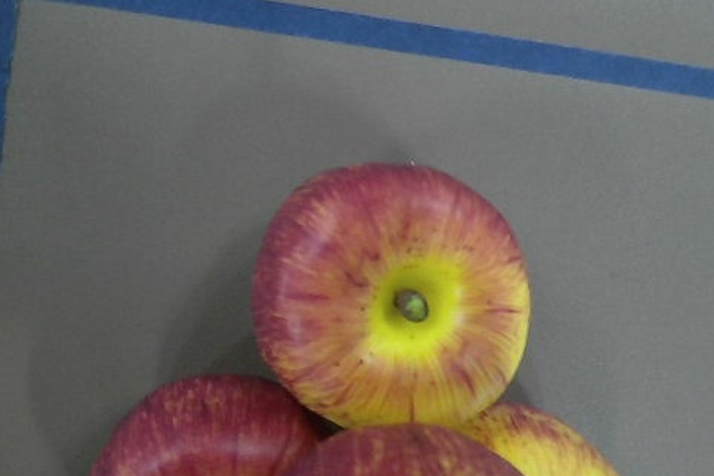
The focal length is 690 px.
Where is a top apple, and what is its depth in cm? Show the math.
Location: (391, 293)
Edges: (253, 296), (528, 292)
Apparent size = √((528 − 253)² + (296 − 292)²) = 275 px
True size ≈ 6.6 cm
Depth = focal length × true size ÷ apparent size = 690 × 6.6 ÷ 275 = 16.6 cm
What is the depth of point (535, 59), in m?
0.218
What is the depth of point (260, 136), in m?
0.212
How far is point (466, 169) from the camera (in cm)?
21.7
